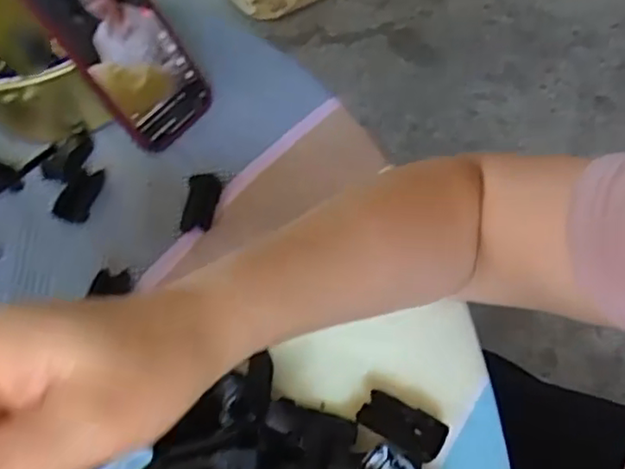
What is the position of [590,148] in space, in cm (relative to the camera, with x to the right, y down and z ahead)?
(69.8, -21.5, 154.5)

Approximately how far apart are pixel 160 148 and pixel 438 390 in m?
0.284

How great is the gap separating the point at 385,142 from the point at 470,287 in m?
1.338

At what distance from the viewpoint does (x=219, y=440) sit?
11.48 inches

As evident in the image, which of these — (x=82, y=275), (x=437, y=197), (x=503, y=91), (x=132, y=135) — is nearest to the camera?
(x=437, y=197)

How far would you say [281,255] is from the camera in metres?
0.259

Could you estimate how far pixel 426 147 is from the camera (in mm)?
1622

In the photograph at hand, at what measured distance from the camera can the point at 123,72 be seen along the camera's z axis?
475 millimetres

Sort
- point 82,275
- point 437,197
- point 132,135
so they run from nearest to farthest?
point 437,197, point 82,275, point 132,135

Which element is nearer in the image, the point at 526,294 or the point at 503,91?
the point at 526,294

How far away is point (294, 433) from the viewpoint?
310 mm

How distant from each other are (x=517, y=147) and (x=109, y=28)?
122.2 centimetres

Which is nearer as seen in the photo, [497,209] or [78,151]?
[497,209]

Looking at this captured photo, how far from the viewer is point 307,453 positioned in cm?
30.0

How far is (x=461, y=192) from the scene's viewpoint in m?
0.332

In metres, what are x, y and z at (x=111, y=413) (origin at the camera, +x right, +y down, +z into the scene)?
(-0.054, 0.049, 0.181)

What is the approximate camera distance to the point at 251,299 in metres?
0.239

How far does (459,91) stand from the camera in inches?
64.65

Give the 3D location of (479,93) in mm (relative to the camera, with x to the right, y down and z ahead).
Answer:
(436, -367, 1622)

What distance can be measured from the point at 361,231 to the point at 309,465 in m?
0.110

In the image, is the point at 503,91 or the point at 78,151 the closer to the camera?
the point at 78,151

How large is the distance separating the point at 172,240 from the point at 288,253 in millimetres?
204

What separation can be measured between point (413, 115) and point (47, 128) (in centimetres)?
125.7
